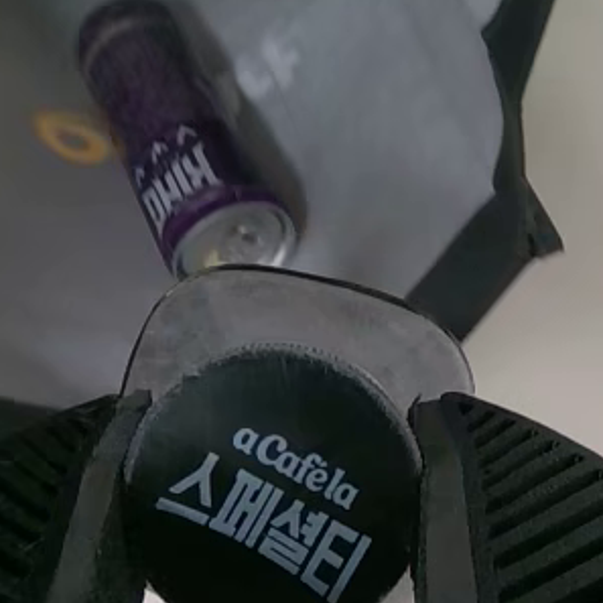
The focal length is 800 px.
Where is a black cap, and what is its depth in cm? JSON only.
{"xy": [273, 484], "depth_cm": 9.7}
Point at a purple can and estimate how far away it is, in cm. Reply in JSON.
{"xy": [210, 210], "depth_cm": 32.0}
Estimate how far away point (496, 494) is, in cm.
9.3
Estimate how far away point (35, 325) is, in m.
0.370
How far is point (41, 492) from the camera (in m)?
0.094
